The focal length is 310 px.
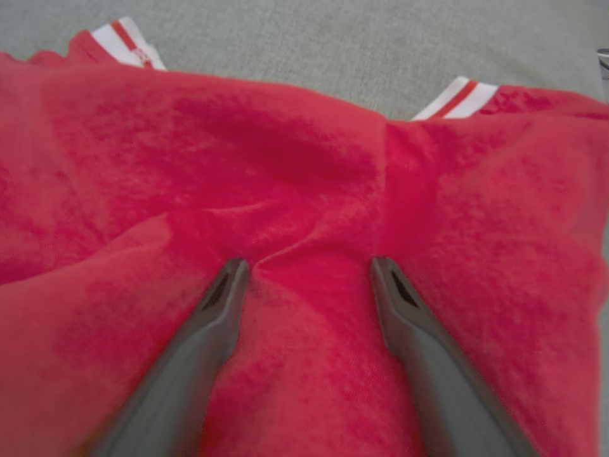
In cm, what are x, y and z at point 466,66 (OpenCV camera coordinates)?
(9.0, -8.9, 16.7)

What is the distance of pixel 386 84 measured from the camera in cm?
15.2

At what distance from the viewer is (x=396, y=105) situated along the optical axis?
0.15 m

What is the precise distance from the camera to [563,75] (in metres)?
0.18

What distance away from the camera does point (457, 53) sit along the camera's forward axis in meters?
0.17

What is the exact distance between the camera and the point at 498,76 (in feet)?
0.55

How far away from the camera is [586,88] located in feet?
0.58

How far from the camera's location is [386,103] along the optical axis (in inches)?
5.82

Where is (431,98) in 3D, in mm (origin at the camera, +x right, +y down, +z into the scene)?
(64, -66, 155)

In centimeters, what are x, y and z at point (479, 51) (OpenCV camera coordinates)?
(10.1, -10.3, 17.3)

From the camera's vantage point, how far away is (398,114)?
14.7 centimetres

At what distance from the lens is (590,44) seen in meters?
0.20
